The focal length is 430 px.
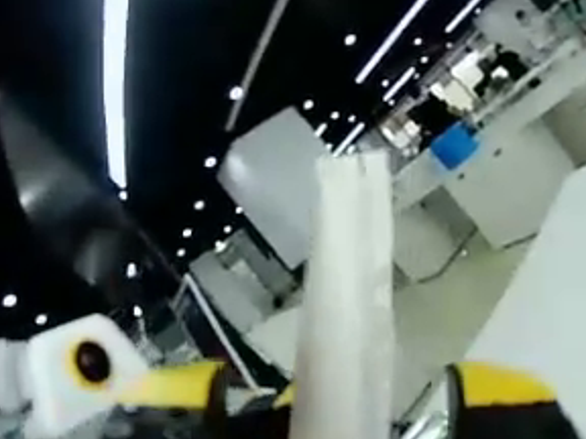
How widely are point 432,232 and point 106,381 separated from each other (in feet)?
12.374

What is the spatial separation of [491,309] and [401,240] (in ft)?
4.794

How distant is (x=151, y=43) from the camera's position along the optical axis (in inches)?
106.57

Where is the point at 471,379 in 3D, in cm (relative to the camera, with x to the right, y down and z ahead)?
(4.2, 4.0, 9.3)

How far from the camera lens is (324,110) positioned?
5355 mm

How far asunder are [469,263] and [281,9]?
2.602 m

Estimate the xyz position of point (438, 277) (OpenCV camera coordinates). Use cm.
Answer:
(126.9, 52.9, 358.4)

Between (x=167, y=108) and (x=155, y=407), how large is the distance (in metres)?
3.796

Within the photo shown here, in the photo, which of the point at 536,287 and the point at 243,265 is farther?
the point at 243,265

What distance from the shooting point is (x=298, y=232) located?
4.635m

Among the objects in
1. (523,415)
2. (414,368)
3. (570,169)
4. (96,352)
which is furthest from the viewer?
(570,169)

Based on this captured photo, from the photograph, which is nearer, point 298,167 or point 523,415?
point 523,415

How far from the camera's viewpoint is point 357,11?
411.0 centimetres

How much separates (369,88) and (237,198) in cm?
219.8

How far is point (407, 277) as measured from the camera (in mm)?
3945

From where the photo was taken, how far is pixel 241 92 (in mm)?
4108

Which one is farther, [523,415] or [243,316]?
[243,316]

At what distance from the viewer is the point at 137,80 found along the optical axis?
296.1cm

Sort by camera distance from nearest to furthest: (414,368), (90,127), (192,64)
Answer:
(414,368) → (90,127) → (192,64)

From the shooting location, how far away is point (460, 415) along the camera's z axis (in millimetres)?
81

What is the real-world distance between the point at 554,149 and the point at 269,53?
2.738m

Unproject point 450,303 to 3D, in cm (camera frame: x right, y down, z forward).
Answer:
(110.6, 62.0, 285.1)

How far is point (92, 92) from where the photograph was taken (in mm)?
2649
